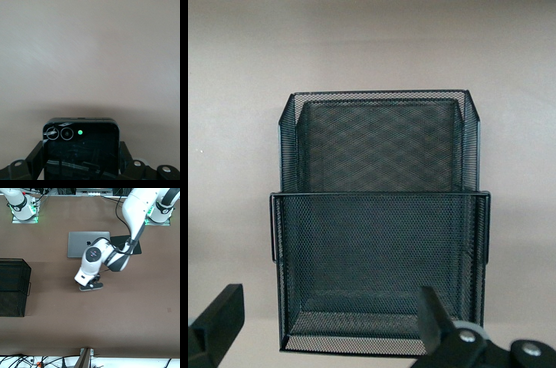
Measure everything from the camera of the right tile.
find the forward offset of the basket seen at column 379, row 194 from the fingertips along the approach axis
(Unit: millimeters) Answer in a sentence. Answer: The gripper's remaining advance to be level with the basket seen at column 379, row 194 is 188 mm.
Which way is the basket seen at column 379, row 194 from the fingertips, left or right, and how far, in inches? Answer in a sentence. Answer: I need to move sideways to line up with the basket seen at column 379, row 194, and the move is 1.7 in right.
